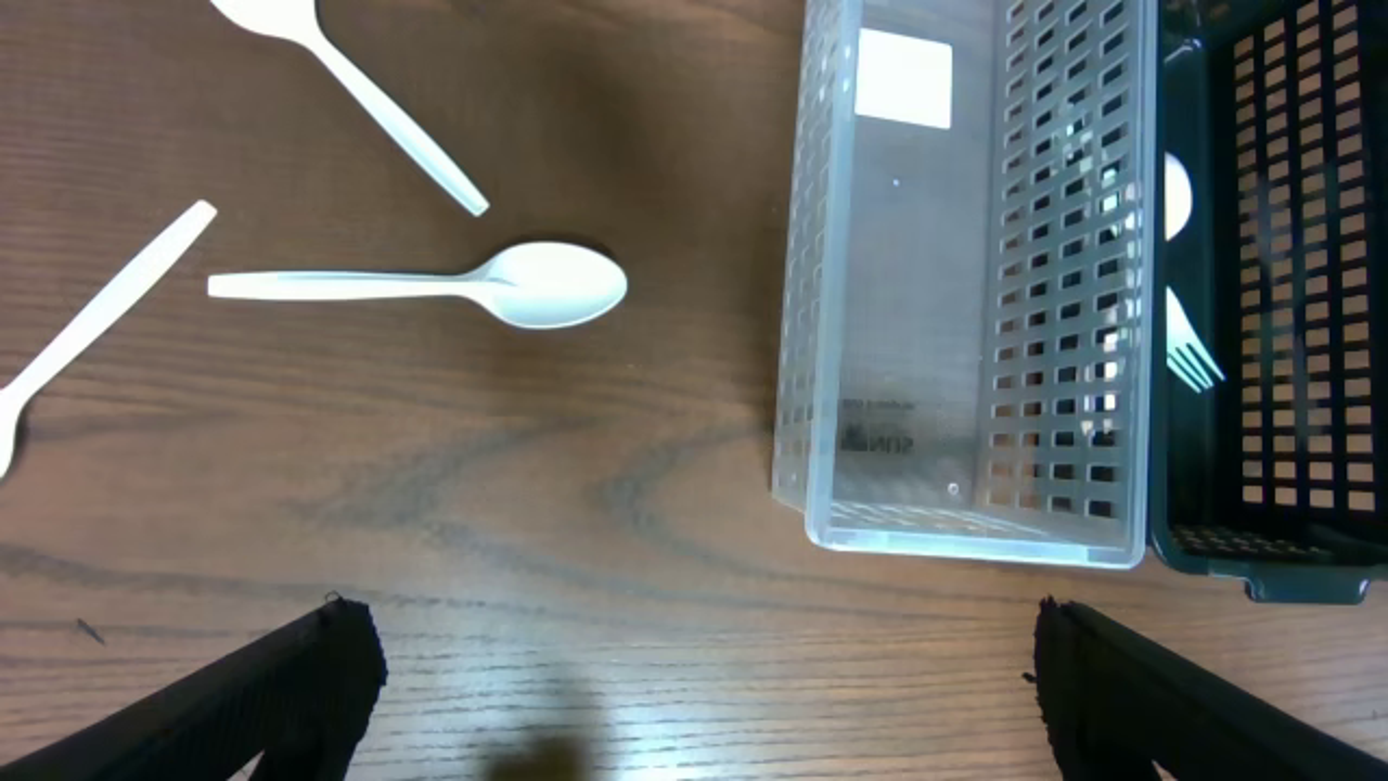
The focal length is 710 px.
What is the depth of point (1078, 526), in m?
0.27
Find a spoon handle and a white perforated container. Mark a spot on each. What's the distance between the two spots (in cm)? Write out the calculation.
Spoon handle: at (402, 129), depth ≈ 29.9 cm
White perforated container: at (961, 419), depth ≈ 34.1 cm
Difference across the image ≈ 28.4 cm
Depth difference = 34.1 − 29.9 = 4.2 cm
Distance = √(difference across the image² + depth difference²) = √(28.4² + 4.2²) = 28.7 cm
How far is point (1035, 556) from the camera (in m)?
0.24
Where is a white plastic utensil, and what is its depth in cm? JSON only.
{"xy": [157, 259], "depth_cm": 27.8}
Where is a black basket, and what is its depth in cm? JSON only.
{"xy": [1269, 445], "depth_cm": 33.4}
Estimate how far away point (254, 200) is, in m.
0.29
